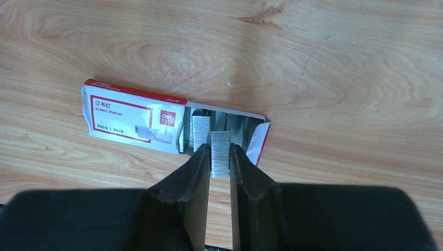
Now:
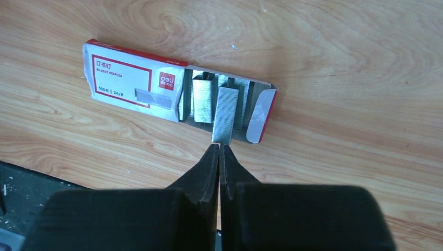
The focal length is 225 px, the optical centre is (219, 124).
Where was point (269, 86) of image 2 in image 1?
[264, 119]
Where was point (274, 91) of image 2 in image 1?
[268, 124]
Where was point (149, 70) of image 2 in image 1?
[150, 109]
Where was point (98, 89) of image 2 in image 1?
[97, 127]
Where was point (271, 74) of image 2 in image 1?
[264, 107]
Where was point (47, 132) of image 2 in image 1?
[37, 168]
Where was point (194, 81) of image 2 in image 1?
[193, 117]
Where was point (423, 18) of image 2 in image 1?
[387, 61]
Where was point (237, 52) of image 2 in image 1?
[232, 89]
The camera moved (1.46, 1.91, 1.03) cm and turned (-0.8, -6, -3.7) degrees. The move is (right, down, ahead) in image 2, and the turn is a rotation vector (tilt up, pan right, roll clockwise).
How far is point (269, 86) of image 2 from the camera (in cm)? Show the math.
Same point in image 1: (264, 119)
Lens distortion: small
With the camera's turn undone = (264, 119) rotated by (0.8, 6, 3.7) degrees = (289, 119)
Shift in y = 119 - 86 = 33 px
Pixels from centre = 119 - 124 = -5 px
Depth = (focal length * move down - pixels from centre * move ahead) / shift = (225 * 1.91 - (-5) * 1.03) / 33 = (429.75 - (-5.15)) / 33 = 434.9 / 33 = 13.2 cm
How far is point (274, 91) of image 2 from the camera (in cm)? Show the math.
Same point in image 1: (268, 124)
Lens distortion: small
With the camera's turn undone = (268, 124) rotated by (0.8, 6, 3.7) degrees = (293, 125)
Shift in y = 125 - 91 = 34 px
Pixels from centre = 125 - 124 = 1 px
Depth = (focal length * move down - pixels from centre * move ahead) / shift = (225 * 1.91 - 1 * 1.03) / 34 = (429.75 - 1.03) / 34 = 428.72 / 34 = 12.6 cm
